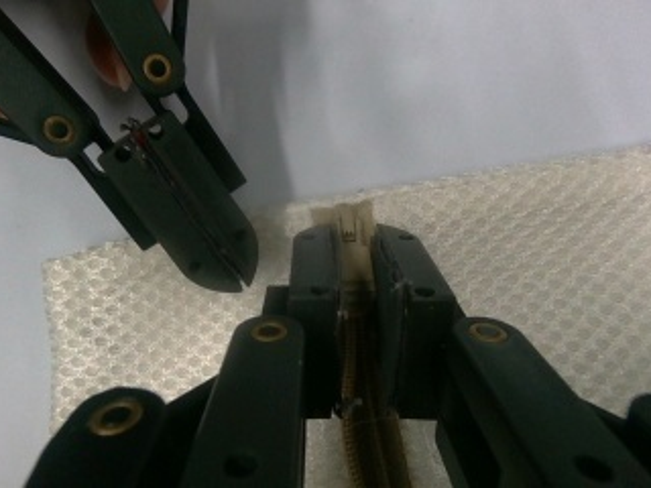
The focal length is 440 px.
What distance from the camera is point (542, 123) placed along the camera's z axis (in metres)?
0.128

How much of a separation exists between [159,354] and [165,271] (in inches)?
0.89

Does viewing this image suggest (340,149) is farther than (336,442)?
Yes

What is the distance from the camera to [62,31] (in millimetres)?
142

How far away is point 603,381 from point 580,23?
104 millimetres

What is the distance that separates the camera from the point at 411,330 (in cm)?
7.0

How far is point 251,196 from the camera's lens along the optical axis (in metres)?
0.128

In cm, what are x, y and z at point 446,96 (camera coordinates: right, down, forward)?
(3.6, -4.4, 13.2)

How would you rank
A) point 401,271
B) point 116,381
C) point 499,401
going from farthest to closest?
point 116,381, point 401,271, point 499,401

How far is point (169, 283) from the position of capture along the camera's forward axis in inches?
4.74

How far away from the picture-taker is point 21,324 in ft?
0.405

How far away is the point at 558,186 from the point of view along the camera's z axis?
0.121 m

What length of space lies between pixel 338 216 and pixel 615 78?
9.5 centimetres

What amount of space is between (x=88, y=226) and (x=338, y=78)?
8.8 cm

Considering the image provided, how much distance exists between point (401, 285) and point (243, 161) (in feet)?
0.247

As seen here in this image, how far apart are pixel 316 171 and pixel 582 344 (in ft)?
0.270

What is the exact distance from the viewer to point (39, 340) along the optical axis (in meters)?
0.122

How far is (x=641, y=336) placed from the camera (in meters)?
0.110

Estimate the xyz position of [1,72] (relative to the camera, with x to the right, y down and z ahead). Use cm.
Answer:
(-5.5, -2.9, 7.2)

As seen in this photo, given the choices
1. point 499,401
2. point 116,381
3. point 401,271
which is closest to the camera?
point 499,401

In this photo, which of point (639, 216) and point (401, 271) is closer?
point (401, 271)

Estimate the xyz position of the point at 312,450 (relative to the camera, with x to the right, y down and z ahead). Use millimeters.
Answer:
(-3, 45, 97)
